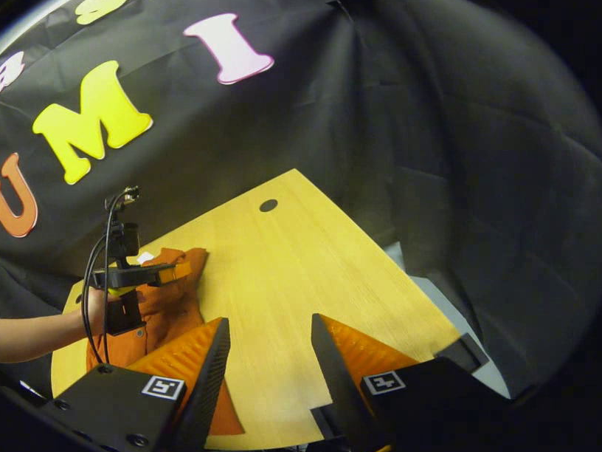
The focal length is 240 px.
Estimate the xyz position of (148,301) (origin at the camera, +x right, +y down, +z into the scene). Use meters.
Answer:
(-0.375, 0.223, 0.481)

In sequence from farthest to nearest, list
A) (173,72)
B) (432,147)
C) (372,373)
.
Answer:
1. (432,147)
2. (173,72)
3. (372,373)

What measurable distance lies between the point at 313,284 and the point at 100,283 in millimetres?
386

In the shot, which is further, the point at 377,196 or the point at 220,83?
the point at 377,196

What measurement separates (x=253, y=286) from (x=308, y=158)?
55.1 cm

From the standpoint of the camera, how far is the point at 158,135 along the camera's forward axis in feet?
1.82

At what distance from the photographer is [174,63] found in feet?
1.48

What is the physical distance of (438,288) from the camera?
115.8 cm

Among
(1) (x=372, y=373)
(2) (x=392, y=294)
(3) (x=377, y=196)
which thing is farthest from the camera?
(3) (x=377, y=196)

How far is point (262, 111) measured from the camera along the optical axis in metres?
0.65

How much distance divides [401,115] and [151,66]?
0.85 meters

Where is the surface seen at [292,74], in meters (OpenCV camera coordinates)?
(-0.007, -0.540, 0.612)

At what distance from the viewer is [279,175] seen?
827 mm

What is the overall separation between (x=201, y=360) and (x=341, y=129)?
87.4cm

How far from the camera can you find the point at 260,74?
22.65 inches

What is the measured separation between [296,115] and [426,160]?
0.52m

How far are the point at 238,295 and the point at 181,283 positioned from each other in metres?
0.15

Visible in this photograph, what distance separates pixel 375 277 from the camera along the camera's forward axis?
0.42 meters

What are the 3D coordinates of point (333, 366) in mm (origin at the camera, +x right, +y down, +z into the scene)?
(19, 81, 101)

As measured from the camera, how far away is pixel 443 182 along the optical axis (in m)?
0.79

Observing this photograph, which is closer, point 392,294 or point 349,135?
point 392,294

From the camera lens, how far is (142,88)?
1.472ft

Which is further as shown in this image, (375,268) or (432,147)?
(432,147)
